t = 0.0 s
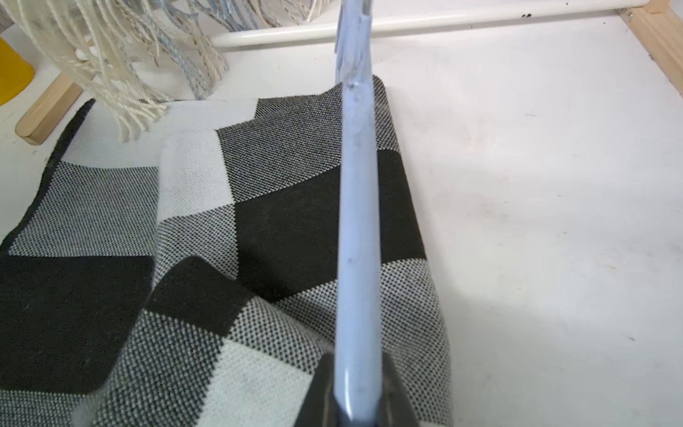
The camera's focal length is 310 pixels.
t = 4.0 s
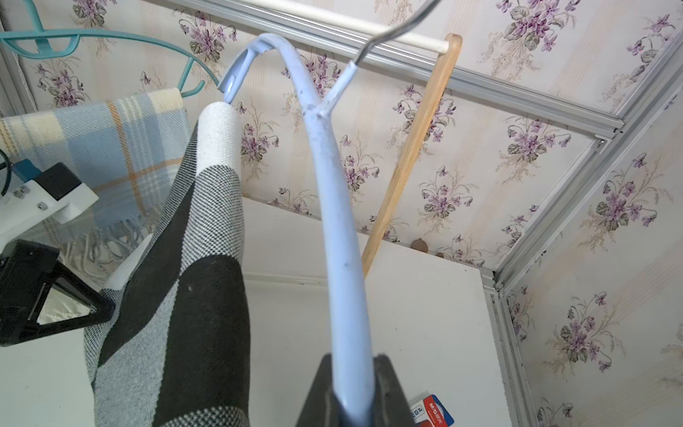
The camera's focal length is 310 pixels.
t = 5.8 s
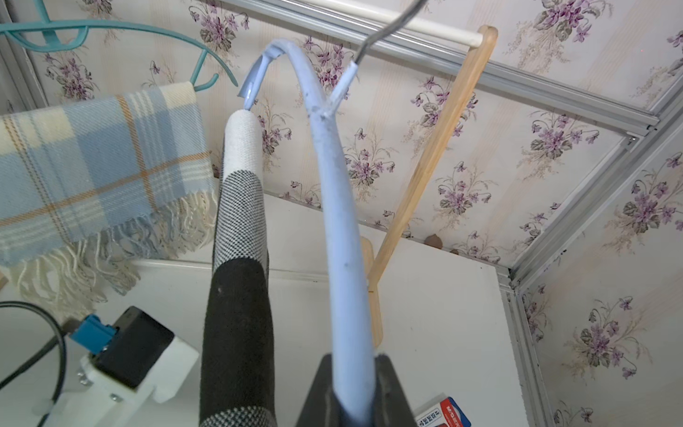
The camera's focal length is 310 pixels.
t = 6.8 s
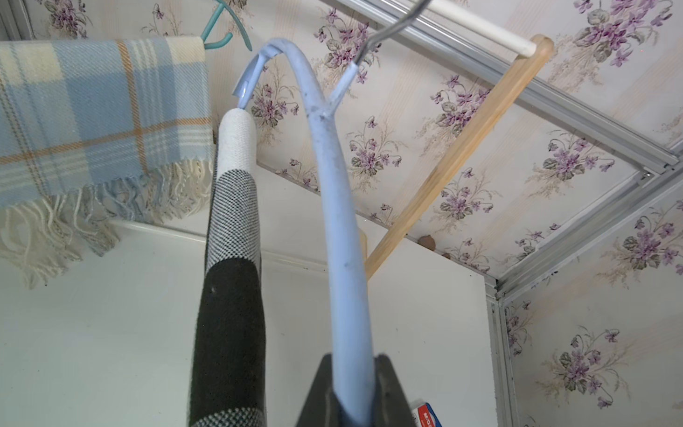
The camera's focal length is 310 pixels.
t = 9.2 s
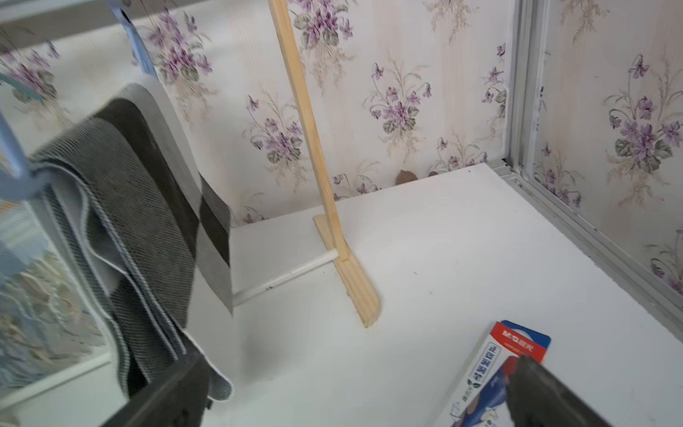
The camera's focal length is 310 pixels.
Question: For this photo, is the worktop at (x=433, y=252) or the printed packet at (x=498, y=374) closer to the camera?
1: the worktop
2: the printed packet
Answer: 2

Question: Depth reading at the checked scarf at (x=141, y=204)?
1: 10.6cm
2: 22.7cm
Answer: 2

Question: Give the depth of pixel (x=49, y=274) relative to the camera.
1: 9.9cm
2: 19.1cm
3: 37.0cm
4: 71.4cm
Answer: 3

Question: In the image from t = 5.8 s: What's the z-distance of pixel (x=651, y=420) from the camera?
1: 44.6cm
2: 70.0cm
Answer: 1

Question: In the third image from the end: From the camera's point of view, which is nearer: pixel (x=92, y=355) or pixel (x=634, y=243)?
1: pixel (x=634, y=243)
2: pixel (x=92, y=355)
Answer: 2

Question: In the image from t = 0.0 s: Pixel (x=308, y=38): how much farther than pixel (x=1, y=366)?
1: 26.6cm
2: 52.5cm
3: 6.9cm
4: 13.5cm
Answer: 4

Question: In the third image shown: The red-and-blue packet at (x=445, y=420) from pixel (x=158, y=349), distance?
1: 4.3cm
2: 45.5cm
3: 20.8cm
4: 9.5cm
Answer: 2

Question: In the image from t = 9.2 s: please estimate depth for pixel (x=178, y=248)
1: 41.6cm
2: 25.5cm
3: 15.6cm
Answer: 2

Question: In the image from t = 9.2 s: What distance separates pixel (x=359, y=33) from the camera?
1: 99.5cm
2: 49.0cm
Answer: 2

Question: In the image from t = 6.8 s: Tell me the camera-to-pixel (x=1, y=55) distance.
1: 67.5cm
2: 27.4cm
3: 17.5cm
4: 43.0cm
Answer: 2

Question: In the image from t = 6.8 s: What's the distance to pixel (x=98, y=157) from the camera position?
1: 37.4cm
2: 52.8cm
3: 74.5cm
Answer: 1

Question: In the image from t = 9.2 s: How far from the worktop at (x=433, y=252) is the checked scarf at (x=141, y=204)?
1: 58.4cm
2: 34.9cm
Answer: 2

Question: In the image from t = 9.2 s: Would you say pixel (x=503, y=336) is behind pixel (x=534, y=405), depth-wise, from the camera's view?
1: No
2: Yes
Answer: 2

